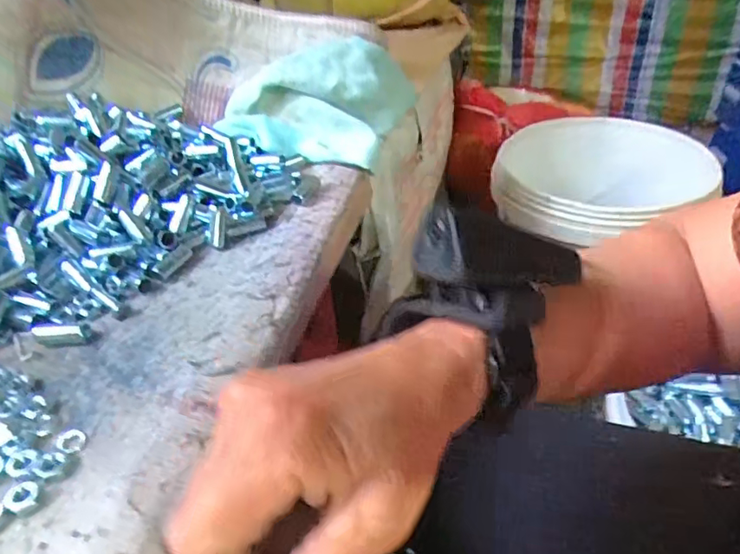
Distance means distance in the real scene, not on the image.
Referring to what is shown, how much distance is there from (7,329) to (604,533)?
0.60 meters

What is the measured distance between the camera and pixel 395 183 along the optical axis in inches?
27.97

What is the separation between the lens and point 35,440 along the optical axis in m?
0.31

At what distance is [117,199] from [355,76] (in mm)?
262

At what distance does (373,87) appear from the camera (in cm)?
56.8

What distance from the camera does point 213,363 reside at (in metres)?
0.34

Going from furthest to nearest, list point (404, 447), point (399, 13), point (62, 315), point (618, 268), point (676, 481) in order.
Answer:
point (399, 13), point (676, 481), point (62, 315), point (618, 268), point (404, 447)

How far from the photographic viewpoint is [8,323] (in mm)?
385

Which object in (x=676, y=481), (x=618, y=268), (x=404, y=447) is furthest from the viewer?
(x=676, y=481)

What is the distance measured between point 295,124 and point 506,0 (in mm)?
856

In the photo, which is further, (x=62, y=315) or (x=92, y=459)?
(x=62, y=315)

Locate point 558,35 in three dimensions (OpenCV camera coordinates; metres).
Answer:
(0.428, -0.549, 1.236)

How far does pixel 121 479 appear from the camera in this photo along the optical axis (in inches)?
11.23

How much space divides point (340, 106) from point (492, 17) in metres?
0.86

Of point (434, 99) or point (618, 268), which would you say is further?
point (434, 99)

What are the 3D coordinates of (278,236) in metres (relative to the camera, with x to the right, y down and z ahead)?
(-0.075, -0.033, 0.446)

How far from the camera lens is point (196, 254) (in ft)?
1.44

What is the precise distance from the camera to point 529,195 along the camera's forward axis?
729 mm

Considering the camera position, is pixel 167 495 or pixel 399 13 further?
pixel 399 13

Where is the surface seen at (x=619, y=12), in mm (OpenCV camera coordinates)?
(501, -530, 1090)

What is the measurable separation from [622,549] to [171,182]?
587 mm

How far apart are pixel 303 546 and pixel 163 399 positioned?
0.640ft

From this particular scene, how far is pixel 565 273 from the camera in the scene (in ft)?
0.75
